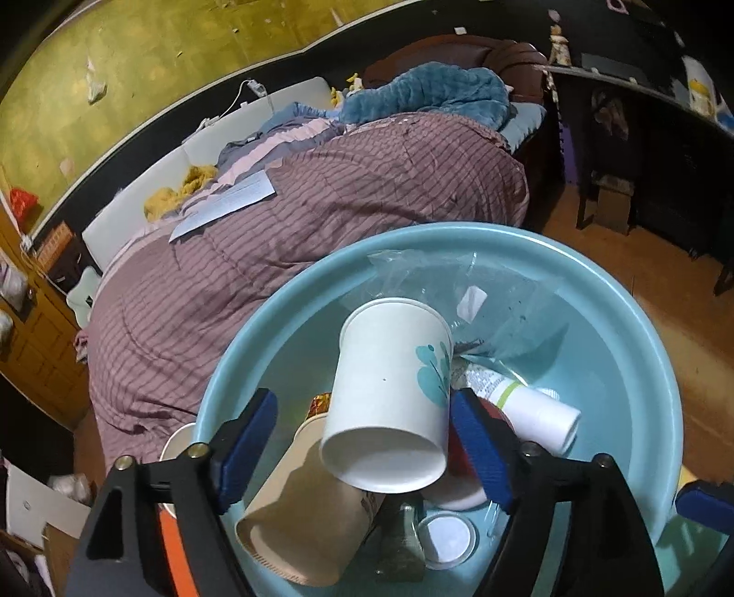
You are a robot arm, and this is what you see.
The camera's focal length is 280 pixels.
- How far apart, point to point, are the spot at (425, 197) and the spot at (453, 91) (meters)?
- Somewhere around 0.715 m.
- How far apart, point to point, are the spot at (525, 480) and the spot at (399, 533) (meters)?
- Somewhere around 0.116 m.
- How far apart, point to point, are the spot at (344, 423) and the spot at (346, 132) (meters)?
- Somewhere around 1.053 m.
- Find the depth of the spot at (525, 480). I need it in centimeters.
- About 5.7 cm from the camera.
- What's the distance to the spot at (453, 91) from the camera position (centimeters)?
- Approximately 77.4 cm.
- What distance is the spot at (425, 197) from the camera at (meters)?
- It's about 0.508 m away.
